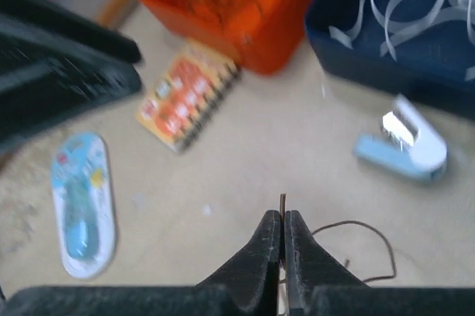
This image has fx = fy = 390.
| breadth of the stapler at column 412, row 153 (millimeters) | 57 |
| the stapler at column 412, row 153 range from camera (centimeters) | 27.9 |
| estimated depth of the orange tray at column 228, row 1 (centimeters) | 42.4 |
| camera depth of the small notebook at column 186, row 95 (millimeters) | 394 |
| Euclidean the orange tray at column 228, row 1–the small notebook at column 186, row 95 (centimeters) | 12.1 |
